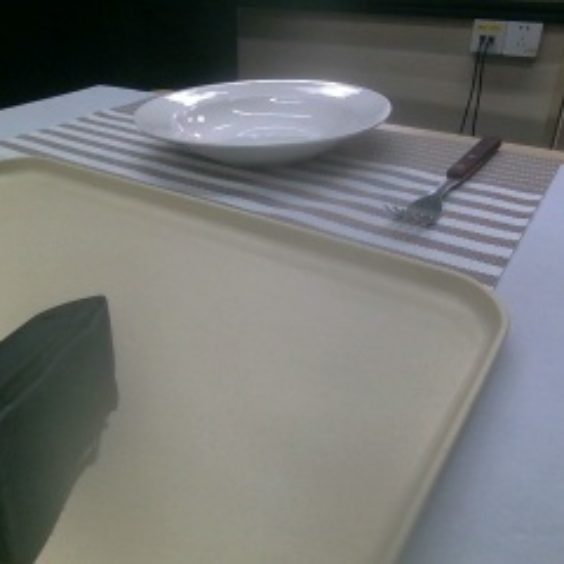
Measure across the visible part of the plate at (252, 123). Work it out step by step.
True span ~ 18.7 cm
Edges: (137, 123), (379, 123)
Apparent span = 379 - 137 = 242 px
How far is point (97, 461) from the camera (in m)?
0.166
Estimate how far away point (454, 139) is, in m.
0.462
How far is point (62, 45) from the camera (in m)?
0.949
